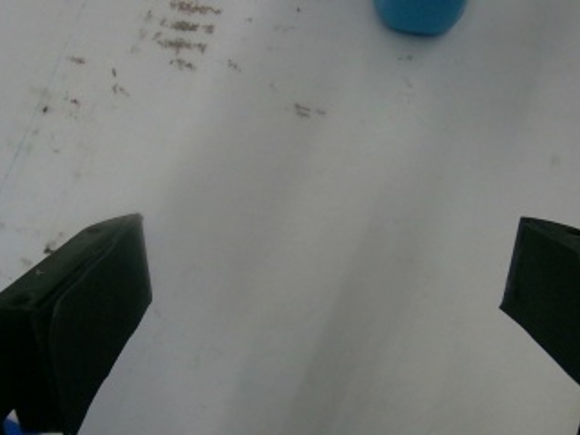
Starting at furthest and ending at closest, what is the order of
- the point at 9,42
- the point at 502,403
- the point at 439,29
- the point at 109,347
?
the point at 9,42 → the point at 439,29 → the point at 502,403 → the point at 109,347

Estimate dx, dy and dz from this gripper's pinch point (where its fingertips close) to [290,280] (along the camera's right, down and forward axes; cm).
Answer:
(-0.9, 2.3, 7.0)

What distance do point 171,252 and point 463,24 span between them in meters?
0.18

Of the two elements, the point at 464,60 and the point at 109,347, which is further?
the point at 464,60

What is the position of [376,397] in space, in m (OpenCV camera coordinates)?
(0.038, 0.079, 0.172)

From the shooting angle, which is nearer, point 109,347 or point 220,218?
point 109,347

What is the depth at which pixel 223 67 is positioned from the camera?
202 millimetres

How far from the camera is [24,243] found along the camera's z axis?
19.3 cm

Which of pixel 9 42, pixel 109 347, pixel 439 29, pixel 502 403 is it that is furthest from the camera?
pixel 9 42

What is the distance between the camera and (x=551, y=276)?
0.255 feet

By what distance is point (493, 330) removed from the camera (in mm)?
174

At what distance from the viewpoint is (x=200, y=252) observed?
18.7cm

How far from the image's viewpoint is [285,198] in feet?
0.62

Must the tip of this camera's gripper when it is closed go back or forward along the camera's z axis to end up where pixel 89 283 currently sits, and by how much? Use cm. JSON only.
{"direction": "back", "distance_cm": 4.1}

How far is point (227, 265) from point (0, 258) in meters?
0.12

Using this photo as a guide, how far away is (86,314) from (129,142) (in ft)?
0.48

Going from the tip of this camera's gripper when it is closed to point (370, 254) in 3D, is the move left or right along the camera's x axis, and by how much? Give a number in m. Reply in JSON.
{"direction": "right", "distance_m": 0.028}

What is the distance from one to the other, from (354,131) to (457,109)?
51 millimetres

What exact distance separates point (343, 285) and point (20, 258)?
0.16 meters

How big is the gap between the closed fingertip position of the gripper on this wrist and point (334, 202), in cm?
7.7

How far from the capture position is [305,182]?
18.9 centimetres

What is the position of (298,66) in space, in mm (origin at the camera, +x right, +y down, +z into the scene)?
(4, -77, 200)

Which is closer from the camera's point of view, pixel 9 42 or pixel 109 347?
pixel 109 347

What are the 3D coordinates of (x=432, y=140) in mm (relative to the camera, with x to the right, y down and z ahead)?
(68, -37, 189)

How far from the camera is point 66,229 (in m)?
0.19

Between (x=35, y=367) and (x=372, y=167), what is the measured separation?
0.517 ft

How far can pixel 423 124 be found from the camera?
0.626 ft
